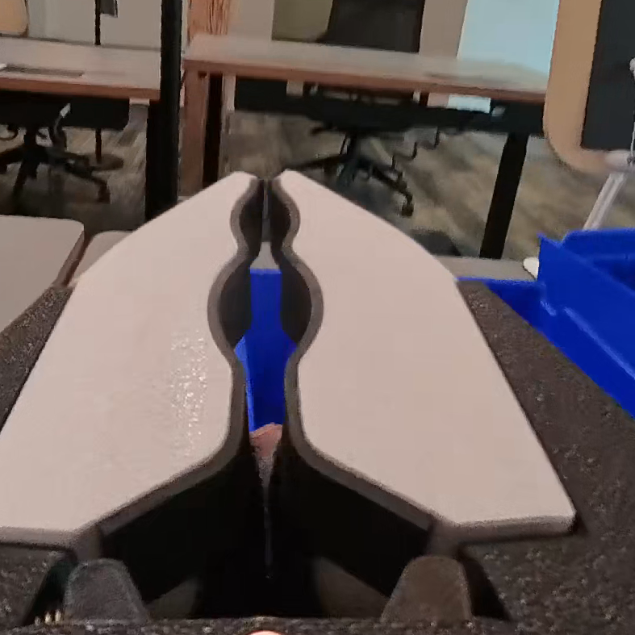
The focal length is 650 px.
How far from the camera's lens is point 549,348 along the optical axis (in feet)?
0.289

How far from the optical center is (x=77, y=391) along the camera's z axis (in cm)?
7.9

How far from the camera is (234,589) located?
29.7cm

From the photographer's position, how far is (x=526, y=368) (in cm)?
8.5

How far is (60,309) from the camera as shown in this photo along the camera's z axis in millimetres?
89

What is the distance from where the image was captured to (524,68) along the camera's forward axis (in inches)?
88.31

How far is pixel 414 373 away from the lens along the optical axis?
0.274 ft

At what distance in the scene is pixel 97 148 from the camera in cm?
318.8
